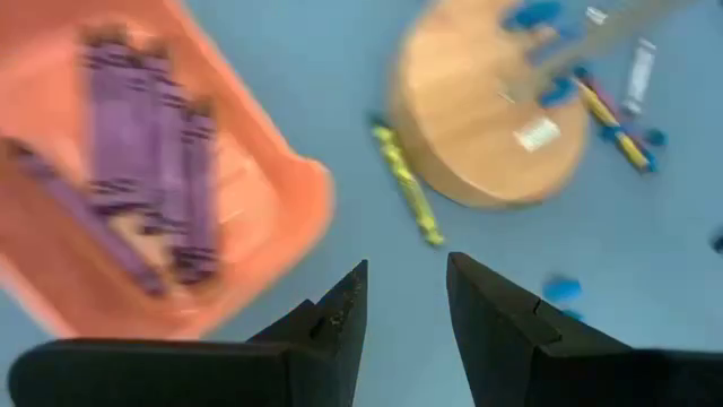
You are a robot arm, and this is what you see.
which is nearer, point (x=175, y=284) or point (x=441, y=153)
point (x=175, y=284)
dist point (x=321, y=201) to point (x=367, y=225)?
7.2 centimetres
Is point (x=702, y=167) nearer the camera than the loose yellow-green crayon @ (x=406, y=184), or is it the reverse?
the loose yellow-green crayon @ (x=406, y=184)
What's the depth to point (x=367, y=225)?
21.9 centimetres
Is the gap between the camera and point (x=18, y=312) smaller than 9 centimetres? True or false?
false
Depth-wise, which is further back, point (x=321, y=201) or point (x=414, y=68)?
point (x=414, y=68)
